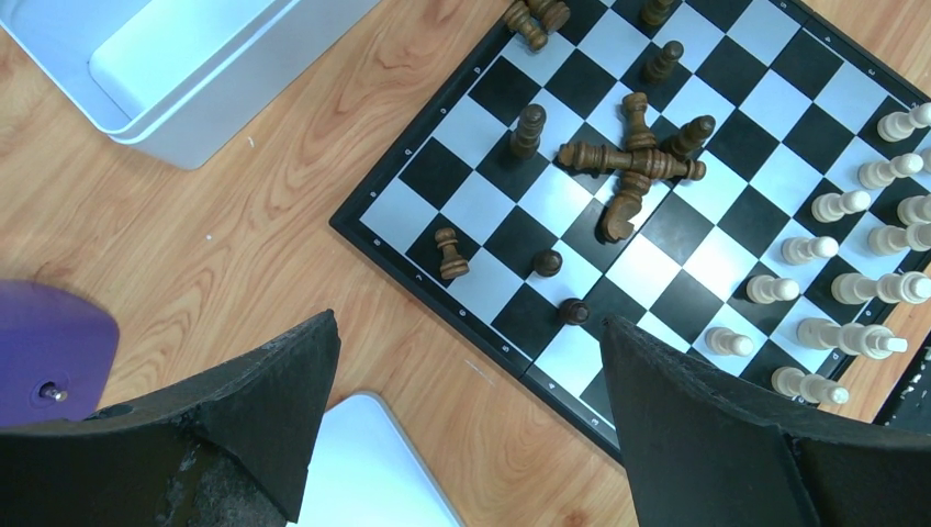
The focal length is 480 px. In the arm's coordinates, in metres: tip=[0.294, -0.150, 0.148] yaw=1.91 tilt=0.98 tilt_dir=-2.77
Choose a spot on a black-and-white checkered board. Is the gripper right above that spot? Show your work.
Black-and-white checkered board: at (796, 92)
Going straight down, the gripper lands at: (480, 317)
Gap right in the picture ~ 0.184 m
Gap up in the picture ~ 0.133 m
Picture right, in the arm's axes = (cos(yaw), sin(yaw)) = (cos(1.91), sin(1.91)) = (-0.333, 0.943)
Picture up, in the arm's axes = (-sin(yaw), cos(yaw)) = (-0.943, -0.333)
Move = gap right * picture right + gap up * picture up = 0.184 * (-0.333, 0.943) + 0.133 * (-0.943, -0.333) = (-0.187, 0.129) m
New position = tip + move = (0.294, -0.150) + (-0.187, 0.129) = (0.107, -0.021) m
Length of the move = sqrt((-0.187)**2 + 0.129**2) = 0.227 m
Lined up (within 0.02 m)? 0.227 >= 0.02, so no
